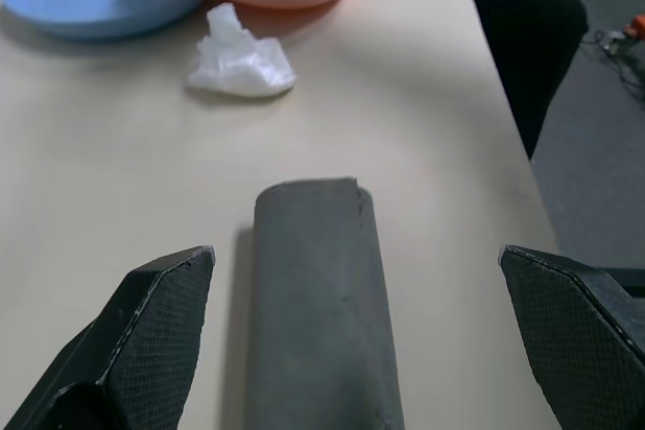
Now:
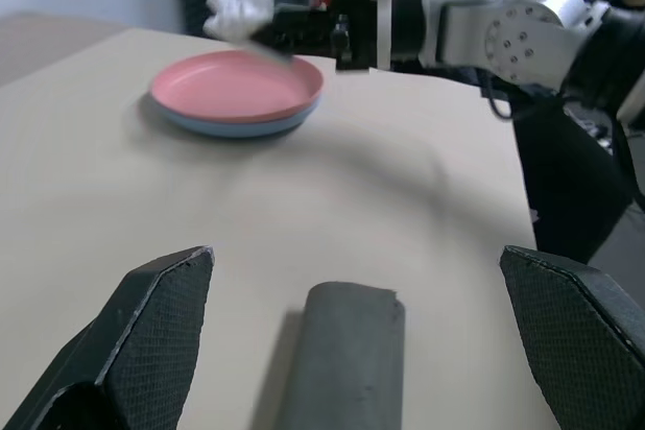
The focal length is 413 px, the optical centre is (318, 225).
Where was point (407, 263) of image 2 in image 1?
[365, 142]
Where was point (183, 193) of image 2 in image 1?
[84, 120]
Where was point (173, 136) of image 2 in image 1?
[55, 52]
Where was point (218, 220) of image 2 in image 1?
[134, 142]
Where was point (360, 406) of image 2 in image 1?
[339, 321]
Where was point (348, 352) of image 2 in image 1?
[313, 262]
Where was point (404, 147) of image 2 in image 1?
[337, 7]
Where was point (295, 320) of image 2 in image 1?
[250, 237]
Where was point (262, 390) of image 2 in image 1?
[228, 325]
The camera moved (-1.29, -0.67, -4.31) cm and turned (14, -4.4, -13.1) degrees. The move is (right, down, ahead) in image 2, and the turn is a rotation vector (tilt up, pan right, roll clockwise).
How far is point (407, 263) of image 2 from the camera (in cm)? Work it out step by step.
Match in image 1: (365, 142)
Lens distortion: small
With the camera's turn undone = (365, 142) rotated by (-14, 4.4, 13.1) degrees = (403, 259)
Disparity in x = 403 - 407 = -4 px, too small to triangulate
Depth ≈ 31.3 cm
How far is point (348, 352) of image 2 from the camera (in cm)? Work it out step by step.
Match in image 1: (313, 262)
Lens distortion: small
With the camera's turn undone = (313, 262) rotated by (-14, 4.4, 13.1) degrees = (325, 369)
Disparity in x = 325 - 348 = -23 px
Pixels from centre = 325 - 318 = 7 px
Depth = (focal length · move right - pixels from centre · move ahead) / disparity = (413 · (-1.29) - 7 · (-4.31)) / (-23) = (-532.77 - (-30.17)) / (-23) = -502.6 / (-23) = 21.9 cm
